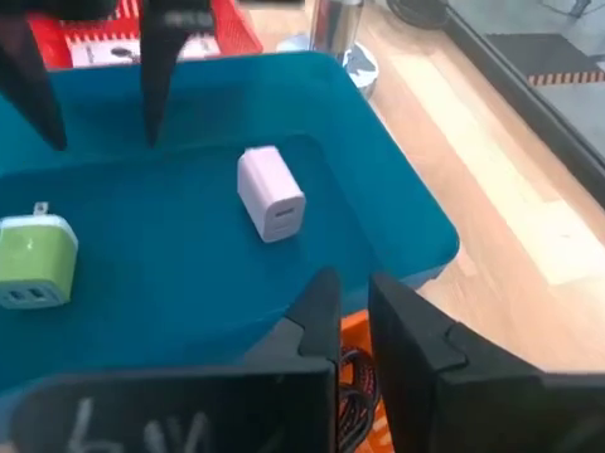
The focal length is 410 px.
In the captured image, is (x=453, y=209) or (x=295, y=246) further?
(x=453, y=209)

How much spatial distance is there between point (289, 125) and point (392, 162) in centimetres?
11.6

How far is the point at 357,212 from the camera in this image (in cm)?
29.0

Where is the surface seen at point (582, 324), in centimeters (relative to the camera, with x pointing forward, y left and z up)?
(26.1, -18.7, -6.5)

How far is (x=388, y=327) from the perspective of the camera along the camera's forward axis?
8.3 centimetres

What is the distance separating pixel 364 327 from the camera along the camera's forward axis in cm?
18.8

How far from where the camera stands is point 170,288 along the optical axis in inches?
9.53

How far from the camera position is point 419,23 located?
1.529 ft

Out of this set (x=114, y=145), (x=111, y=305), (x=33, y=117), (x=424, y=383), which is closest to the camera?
(x=424, y=383)

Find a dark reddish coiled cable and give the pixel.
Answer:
(357,376)

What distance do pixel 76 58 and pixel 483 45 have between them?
39.5cm

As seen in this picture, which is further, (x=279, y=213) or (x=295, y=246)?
(x=295, y=246)

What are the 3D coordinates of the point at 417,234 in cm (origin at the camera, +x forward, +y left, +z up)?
(23.2, -6.6, -0.5)

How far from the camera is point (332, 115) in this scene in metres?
0.305

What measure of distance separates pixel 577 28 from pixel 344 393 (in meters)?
3.341

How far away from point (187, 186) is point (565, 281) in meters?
0.275

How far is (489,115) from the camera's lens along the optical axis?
1.275ft

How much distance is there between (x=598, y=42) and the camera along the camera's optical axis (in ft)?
8.310
